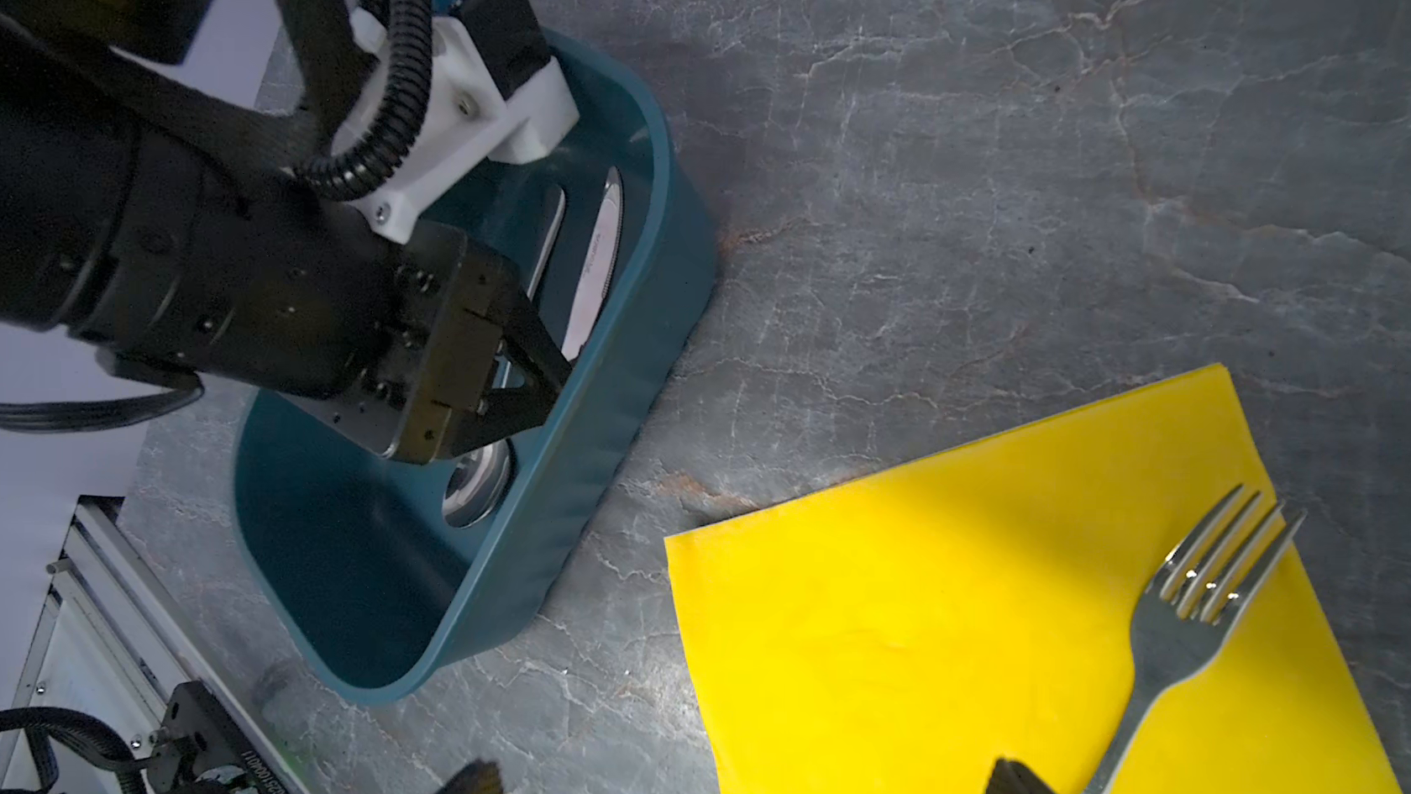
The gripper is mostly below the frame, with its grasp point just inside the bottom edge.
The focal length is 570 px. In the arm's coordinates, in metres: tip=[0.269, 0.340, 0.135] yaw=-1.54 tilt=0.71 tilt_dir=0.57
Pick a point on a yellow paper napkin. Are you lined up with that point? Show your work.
Yellow paper napkin: pixel (887, 638)
Going straight down, the gripper lands at: (871, 658)
Gap right in the image ≈ 0.005 m
Gap up in the image ≈ 0.007 m
Image right, in the arm's axes = (cos(yaw), sin(yaw)) = (cos(-1.54), sin(-1.54)) = (0.031, -1.000)
Image up, in the arm's axes = (-sin(yaw), cos(yaw)) = (1.000, 0.031)
Move = gap right * image right + gap up * image up = 0.005 * (0.031, -1.000) + 0.007 * (1.000, 0.031) = (0.007, -0.005) m
New position = tip + move = (0.269, 0.340) + (0.007, -0.005) = (0.276, 0.335) m
Distance to move = sqrt(0.007^2 + (-0.005)^2) = 0.009 m
Lined up (within 0.02 m)? 0.009 < 0.02, so yes
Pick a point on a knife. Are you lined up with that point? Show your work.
Knife: pixel (601, 246)
Going straight down, the gripper lands at: (871, 658)
Gap right in the image ≈ -0.122 m
Gap up in the image ≈ 0.171 m
Image right, in the arm's axes = (cos(yaw), sin(yaw)) = (cos(-1.54), sin(-1.54)) = (0.031, -1.000)
Image up, in the arm's axes = (-sin(yaw), cos(yaw)) = (1.000, 0.031)
Move = gap right * image right + gap up * image up = -0.122 * (0.031, -1.000) + 0.171 * (1.000, 0.031) = (0.167, 0.127) m
New position = tip + move = (0.269, 0.340) + (0.167, 0.127) = (0.436, 0.467) m
Distance to move = sqrt(0.167^2 + 0.127^2) = 0.210 m
Lined up (within 0.02 m)? 0.210 >= 0.02, so no
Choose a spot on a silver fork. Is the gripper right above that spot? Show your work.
Silver fork: pixel (1183, 630)
Going straight down, the gripper lands at: (871, 658)
Gap right in the image ≈ 0.092 m
Gap up in the image ≈ 0.013 m
Image right, in the arm's axes = (cos(yaw), sin(yaw)) = (cos(-1.54), sin(-1.54)) = (0.031, -1.000)
Image up, in the arm's axes = (-sin(yaw), cos(yaw)) = (1.000, 0.031)
Move = gap right * image right + gap up * image up = 0.092 * (0.031, -1.000) + 0.013 * (1.000, 0.031) = (0.016, -0.092) m
New position = tip + move = (0.269, 0.340) + (0.016, -0.092) = (0.285, 0.248) m
Distance to move = sqrt(0.016^2 + (-0.092)^2) = 0.093 m
Lined up (within 0.02 m)? 0.093 >= 0.02, so no
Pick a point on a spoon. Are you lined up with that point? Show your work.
Spoon: pixel (475, 487)
Going straight down, the gripper lands at: (871, 658)
Gap right in the image ≈ -0.187 m
Gap up in the image ≈ 0.065 m
Image right, in the arm's axes = (cos(yaw), sin(yaw)) = (cos(-1.54), sin(-1.54)) = (0.031, -1.000)
Image up, in the arm's axes = (-sin(yaw), cos(yaw)) = (1.000, 0.031)
Move = gap right * image right + gap up * image up = -0.187 * (0.031, -1.000) + 0.065 * (1.000, 0.031) = (0.059, 0.189) m
New position = tip + move = (0.269, 0.340) + (0.059, 0.189) = (0.328, 0.529) m
Distance to move = sqrt(0.059^2 + 0.189^2) = 0.198 m
Lined up (within 0.02 m)? 0.198 >= 0.02, so no
